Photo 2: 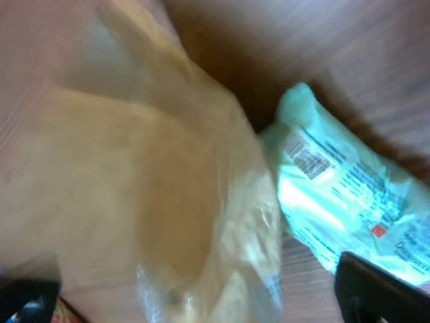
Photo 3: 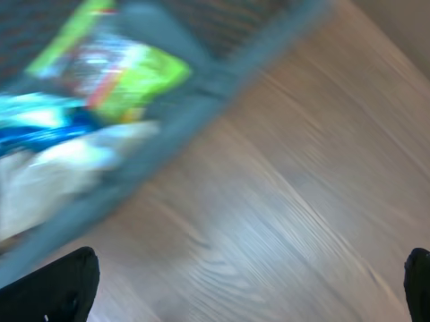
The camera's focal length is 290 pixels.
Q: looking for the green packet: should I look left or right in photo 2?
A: right
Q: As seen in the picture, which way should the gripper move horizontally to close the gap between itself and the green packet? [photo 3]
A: left
